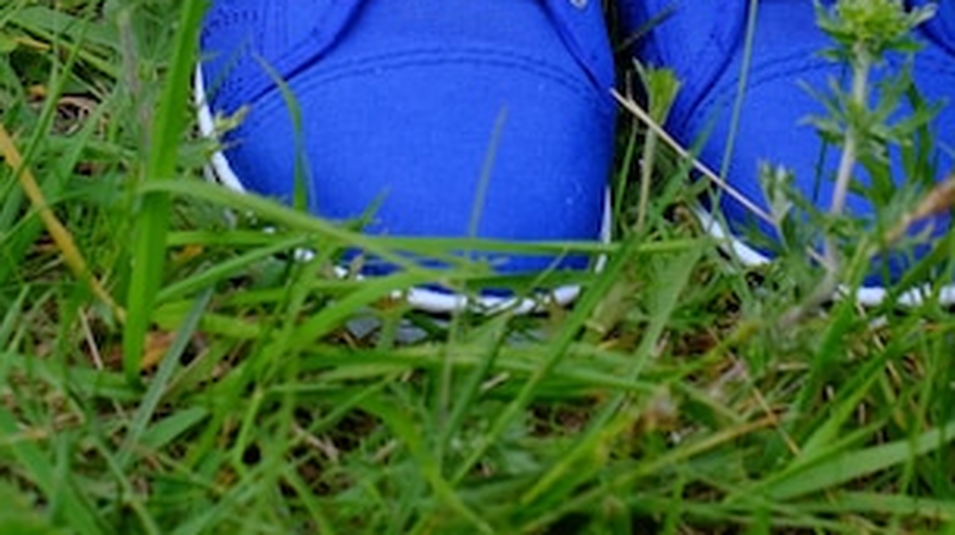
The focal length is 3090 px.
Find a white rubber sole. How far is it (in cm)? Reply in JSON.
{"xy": [414, 292], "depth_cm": 68.7}
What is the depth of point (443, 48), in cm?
73.5
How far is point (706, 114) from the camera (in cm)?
73.9
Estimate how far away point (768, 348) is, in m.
0.67
